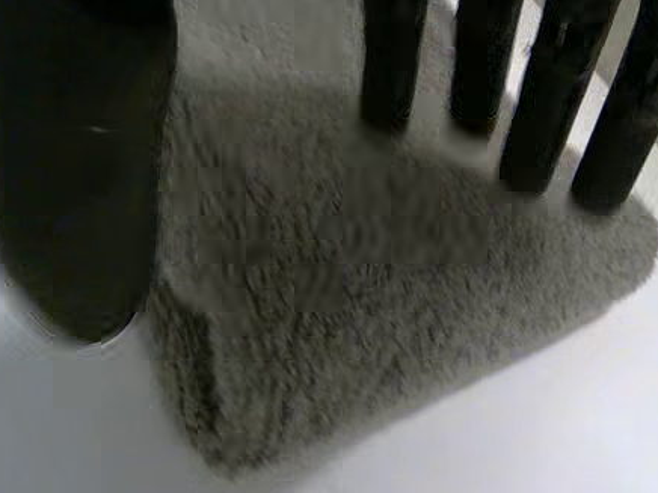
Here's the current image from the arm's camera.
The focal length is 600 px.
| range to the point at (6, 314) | 18.6 centimeters. |
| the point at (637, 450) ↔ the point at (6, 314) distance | 26.8 centimeters. |
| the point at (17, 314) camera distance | 18.7 centimeters. |
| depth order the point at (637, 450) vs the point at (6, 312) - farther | The point at (637, 450). |
